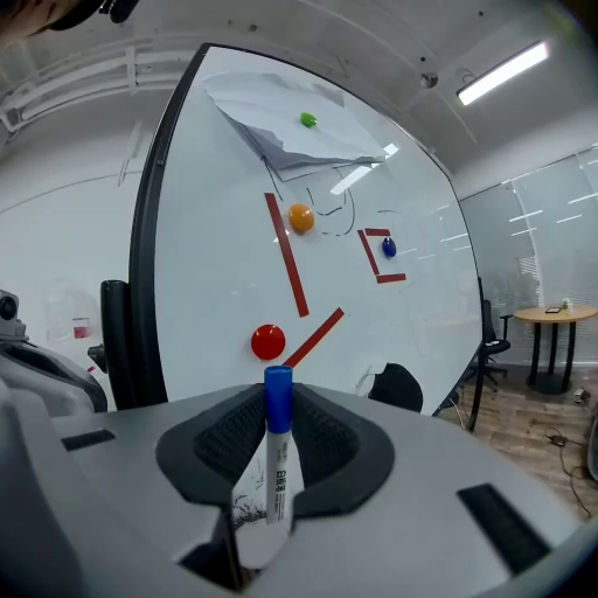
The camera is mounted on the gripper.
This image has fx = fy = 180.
Determine the physical width of the red magnet at pixel (266, 341).
1. 30 millimetres
2. 14 millimetres
Answer:
1. 30 millimetres
Tell me the distance from the camera to the red magnet at pixel (266, 341).
1. 144 millimetres
2. 93 millimetres
Answer:
1. 144 millimetres
